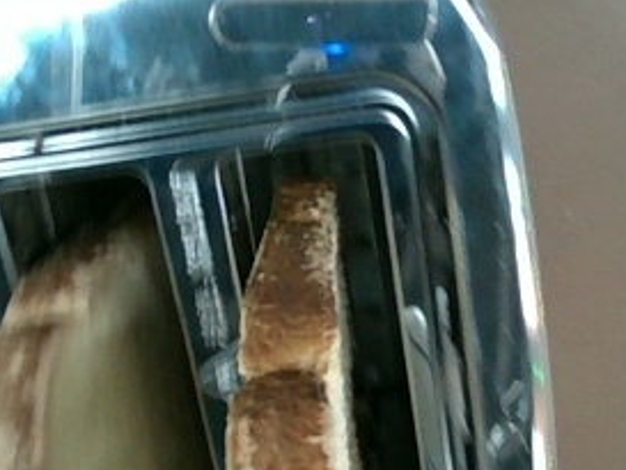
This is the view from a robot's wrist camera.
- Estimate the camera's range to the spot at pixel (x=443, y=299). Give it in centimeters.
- 20.9 cm
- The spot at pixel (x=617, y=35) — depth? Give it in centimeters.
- 36.3 cm
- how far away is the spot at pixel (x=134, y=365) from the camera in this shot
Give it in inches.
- 8.7 in
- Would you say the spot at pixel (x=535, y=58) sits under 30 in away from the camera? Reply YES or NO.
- YES
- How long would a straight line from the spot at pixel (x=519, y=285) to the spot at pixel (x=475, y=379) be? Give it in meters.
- 0.026 m
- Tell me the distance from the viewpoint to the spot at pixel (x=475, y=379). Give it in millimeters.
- 214 mm
